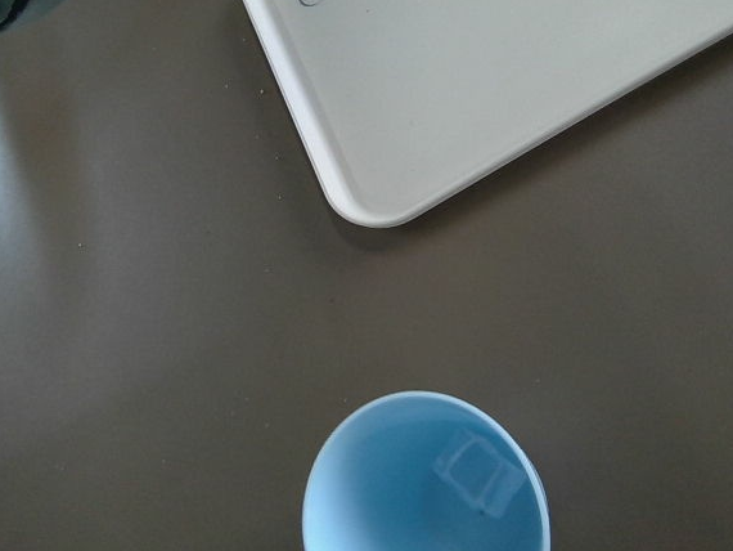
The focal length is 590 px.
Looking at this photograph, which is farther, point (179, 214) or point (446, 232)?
point (179, 214)

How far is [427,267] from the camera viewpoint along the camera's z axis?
289mm

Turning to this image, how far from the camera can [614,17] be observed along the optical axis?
27.9 centimetres

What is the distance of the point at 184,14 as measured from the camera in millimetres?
398

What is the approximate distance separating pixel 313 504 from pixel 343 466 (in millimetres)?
18

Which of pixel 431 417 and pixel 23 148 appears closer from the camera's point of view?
pixel 431 417

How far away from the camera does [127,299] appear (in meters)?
0.36

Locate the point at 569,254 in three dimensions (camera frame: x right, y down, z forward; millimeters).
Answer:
(90, -9, 264)

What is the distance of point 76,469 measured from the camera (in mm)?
346

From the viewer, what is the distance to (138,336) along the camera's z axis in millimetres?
350

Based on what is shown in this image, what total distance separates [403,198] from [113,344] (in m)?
0.20

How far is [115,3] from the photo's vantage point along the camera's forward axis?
43.0cm

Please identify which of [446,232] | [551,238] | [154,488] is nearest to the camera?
[551,238]

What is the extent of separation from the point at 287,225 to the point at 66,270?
0.540 feet

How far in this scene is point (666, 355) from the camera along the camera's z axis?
240mm

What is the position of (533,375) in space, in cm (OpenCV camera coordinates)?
(7.2, 4.3, 25.9)

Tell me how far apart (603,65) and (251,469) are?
26.0 cm

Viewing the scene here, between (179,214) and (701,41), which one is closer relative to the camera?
(701,41)

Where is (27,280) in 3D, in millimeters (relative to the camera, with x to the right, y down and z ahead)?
(-227, 3, 399)

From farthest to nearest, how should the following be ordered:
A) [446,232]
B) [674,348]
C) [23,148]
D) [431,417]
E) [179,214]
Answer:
[23,148], [179,214], [446,232], [674,348], [431,417]

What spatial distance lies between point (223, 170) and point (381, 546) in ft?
0.75

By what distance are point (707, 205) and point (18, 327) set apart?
40.3cm

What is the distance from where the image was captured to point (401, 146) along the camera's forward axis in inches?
12.18
